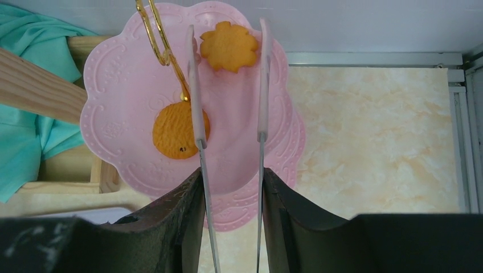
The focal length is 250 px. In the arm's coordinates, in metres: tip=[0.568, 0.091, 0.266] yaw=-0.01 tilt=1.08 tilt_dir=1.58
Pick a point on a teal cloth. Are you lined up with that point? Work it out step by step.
Teal cloth: at (37, 136)
Where the gripper would land, going straight down: (237, 174)
Offset right in the image: about -0.321 m
Offset up in the image: about 0.070 m
Image right, in the arm's axes = (cos(yaw), sin(yaw)) = (cos(-0.01), sin(-0.01)) = (1.000, -0.010)
Image up, in the arm's axes = (-sin(yaw), cos(yaw)) = (0.010, 1.000)
Move = offset right * image right + offset up * image up = -0.321 * (1.000, -0.010) + 0.070 * (0.010, 1.000) = (-0.320, 0.073) m
Target = tip + move = (0.568, 0.091) + (-0.320, 0.073) = (0.248, 0.164) m
Length of the move = sqrt((-0.320)^2 + 0.073^2) = 0.328 m
Lined up (within 0.02 m)? 0.328 >= 0.02, so no
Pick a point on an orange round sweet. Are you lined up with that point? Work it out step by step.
Orange round sweet: at (173, 135)
Where the gripper would land, going straight down: (237, 174)
Offset right in the image: about -0.046 m
Offset up in the image: about 0.029 m
Image right, in the arm's axes = (cos(yaw), sin(yaw)) = (cos(-0.01), sin(-0.01)) = (1.000, -0.010)
Image up, in the arm's axes = (-sin(yaw), cos(yaw)) = (0.010, 1.000)
Move = offset right * image right + offset up * image up = -0.046 * (1.000, -0.010) + 0.029 * (0.010, 1.000) = (-0.046, 0.029) m
Target = tip + move = (0.568, 0.091) + (-0.046, 0.029) = (0.522, 0.120) m
Length of the move = sqrt((-0.046)^2 + 0.029^2) = 0.054 m
Lined up (within 0.02 m)? 0.054 >= 0.02, so no
